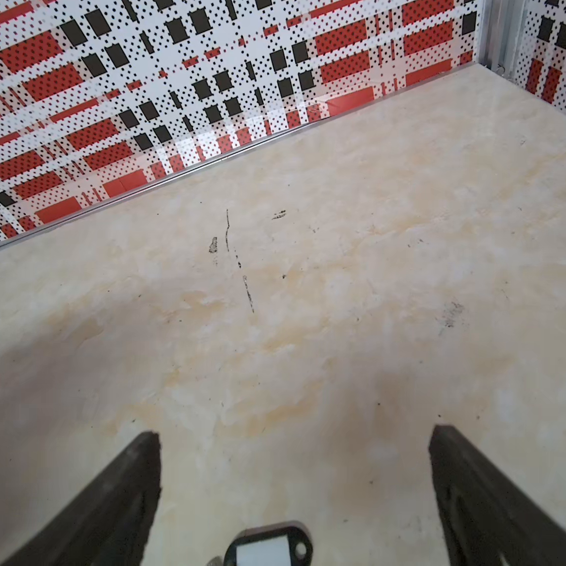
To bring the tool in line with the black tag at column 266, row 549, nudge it left.
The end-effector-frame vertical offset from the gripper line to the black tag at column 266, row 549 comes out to twelve centimetres down.
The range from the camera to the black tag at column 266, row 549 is eighteen centimetres.
